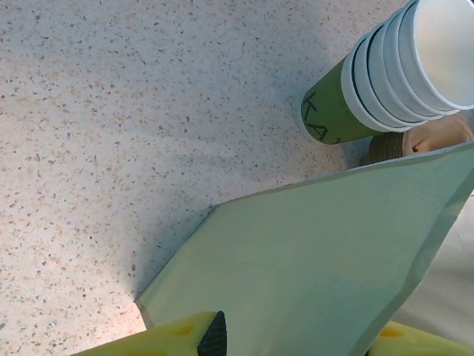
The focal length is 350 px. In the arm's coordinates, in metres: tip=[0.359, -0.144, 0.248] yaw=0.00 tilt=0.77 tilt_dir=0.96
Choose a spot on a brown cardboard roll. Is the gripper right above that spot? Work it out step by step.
Brown cardboard roll: pixel (448, 132)
Going straight down, the gripper lands at: (150, 273)
Error right in the image: about 0.276 m
Error up in the image: about 0.144 m
Image right, in the arm's axes = (cos(yaw), sin(yaw)) = (cos(0.00), sin(0.00)) = (1.000, 0.000)
Image up, in the arm's axes = (-sin(yaw), cos(yaw)) = (0.000, 1.000)
Move = error right * image right + error up * image up = 0.276 * (1.000, 0.000) + 0.144 * (0.000, 1.000) = (0.276, 0.144) m
Target = tip + move = (0.359, -0.144) + (0.276, 0.144) = (0.635, 0.000) m
Distance to move = sqrt(0.276^2 + 0.144^2) = 0.311 m
Lined up (within 0.02 m)? 0.311 >= 0.02, so no
